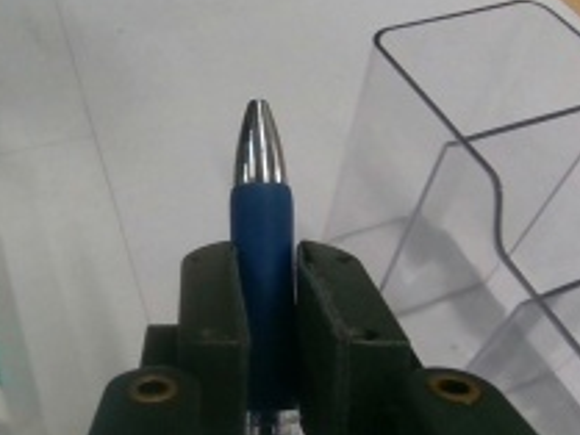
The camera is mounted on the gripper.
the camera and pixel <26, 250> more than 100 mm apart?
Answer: Yes
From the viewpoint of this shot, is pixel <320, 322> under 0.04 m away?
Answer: No
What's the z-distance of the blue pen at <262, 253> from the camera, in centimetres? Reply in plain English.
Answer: The blue pen at <262, 253> is at a depth of 9.4 cm.
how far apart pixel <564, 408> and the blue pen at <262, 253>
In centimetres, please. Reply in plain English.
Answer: Measured point to point, pixel <564, 408> and the blue pen at <262, 253> are 9.3 cm apart.
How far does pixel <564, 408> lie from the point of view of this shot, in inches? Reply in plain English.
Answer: The estimated depth of pixel <564, 408> from the camera is 5.7 in.
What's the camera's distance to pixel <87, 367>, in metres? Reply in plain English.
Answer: The z-distance from the camera to pixel <87, 367> is 0.210 m.
